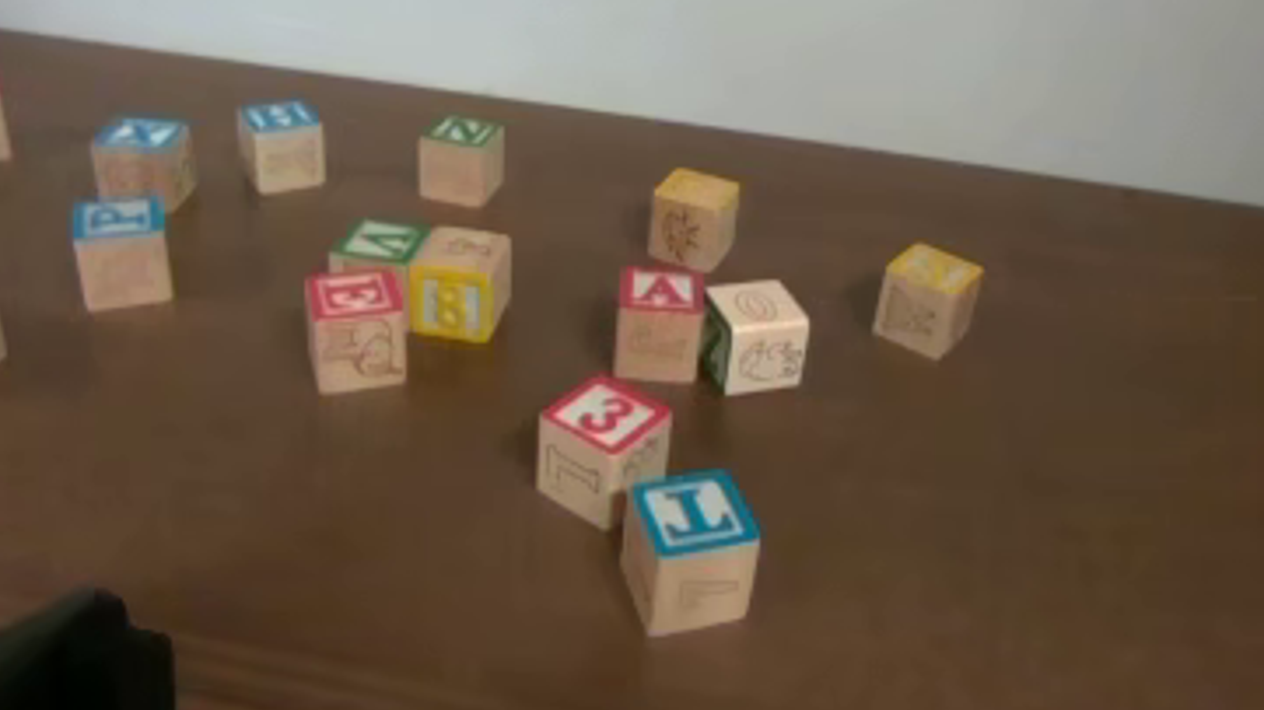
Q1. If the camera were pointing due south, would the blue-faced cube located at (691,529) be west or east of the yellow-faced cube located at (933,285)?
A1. east

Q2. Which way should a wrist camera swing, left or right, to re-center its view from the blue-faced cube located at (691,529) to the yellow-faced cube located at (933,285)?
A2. right

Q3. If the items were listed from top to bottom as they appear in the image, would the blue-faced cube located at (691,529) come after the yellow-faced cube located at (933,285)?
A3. yes

